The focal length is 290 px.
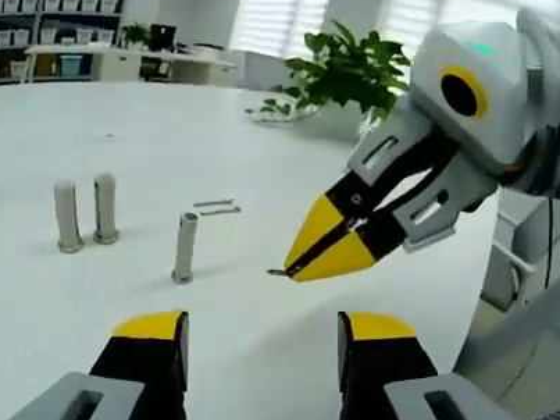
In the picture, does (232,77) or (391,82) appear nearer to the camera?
(391,82)

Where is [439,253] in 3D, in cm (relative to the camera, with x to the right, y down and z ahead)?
(25.2, 7.3, 41.3)

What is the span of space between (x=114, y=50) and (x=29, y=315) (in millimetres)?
2818

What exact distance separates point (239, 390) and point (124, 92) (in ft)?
2.931

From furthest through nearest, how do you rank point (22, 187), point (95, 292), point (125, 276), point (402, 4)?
point (402, 4), point (22, 187), point (125, 276), point (95, 292)

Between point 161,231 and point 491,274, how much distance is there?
1.256m

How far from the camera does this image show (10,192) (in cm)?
23.7

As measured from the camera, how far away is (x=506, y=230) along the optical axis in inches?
69.38

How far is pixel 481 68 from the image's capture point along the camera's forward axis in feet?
0.297

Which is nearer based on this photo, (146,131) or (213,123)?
(146,131)

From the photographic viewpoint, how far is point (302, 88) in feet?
2.718

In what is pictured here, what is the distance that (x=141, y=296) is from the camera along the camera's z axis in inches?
8.18

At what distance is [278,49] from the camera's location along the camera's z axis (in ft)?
10.520

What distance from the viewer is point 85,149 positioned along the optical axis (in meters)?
0.382

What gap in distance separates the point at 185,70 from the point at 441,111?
11.882 ft

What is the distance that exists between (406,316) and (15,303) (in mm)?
352

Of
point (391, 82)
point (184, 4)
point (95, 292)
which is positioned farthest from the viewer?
point (184, 4)

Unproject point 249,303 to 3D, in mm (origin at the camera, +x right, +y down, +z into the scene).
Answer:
(-25, 80, 240)

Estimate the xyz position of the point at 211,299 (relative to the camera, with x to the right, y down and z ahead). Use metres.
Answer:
(-0.055, 0.075, 0.231)

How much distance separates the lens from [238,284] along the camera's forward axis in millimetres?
257

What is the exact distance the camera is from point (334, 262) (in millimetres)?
160

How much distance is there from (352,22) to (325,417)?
121.32 inches

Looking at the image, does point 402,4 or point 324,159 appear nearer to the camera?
point 324,159
